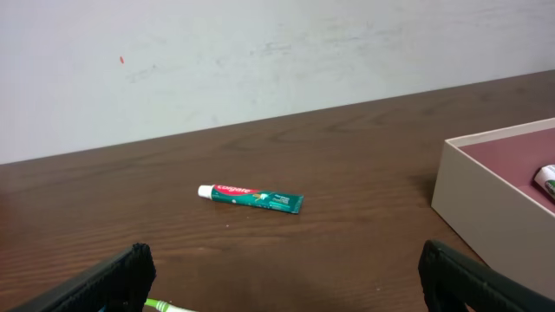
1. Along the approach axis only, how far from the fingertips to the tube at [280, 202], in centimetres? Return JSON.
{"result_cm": 23.0}
